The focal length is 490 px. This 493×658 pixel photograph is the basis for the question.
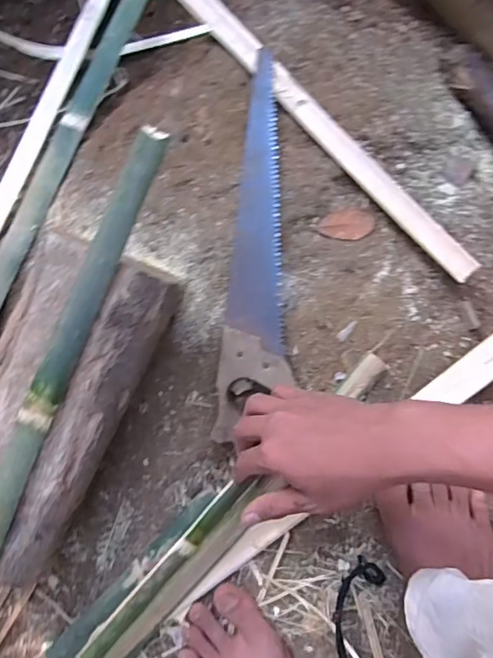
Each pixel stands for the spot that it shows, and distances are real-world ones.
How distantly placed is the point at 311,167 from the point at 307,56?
118 millimetres

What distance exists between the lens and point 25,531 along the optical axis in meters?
0.397

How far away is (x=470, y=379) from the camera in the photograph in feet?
1.635

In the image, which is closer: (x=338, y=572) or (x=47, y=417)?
(x=47, y=417)

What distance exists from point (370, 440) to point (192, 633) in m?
0.296

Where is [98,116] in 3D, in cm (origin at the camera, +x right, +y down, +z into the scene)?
(-17.6, -25.1, 56.8)

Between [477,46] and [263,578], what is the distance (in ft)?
1.846

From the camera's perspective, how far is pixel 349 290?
516 millimetres

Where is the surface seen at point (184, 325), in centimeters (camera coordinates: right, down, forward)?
(-6.5, -0.4, 51.0)

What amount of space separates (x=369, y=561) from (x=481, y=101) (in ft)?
1.511

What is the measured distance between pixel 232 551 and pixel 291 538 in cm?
6.0

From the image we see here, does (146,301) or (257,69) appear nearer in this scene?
(146,301)

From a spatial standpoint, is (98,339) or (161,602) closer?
(98,339)

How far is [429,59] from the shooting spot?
0.520 meters

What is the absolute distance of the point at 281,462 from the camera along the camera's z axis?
1.217 ft

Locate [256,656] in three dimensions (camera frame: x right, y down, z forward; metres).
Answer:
(0.008, 0.305, 0.468)

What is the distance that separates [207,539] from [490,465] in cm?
28.4

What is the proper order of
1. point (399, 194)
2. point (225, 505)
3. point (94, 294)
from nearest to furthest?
point (94, 294) → point (225, 505) → point (399, 194)

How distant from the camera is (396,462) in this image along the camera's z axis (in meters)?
0.337

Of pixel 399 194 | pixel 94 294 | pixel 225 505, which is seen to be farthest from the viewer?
pixel 399 194

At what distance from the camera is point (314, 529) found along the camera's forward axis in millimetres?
500

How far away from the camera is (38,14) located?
2.049ft

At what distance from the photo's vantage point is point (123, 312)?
39.3 cm
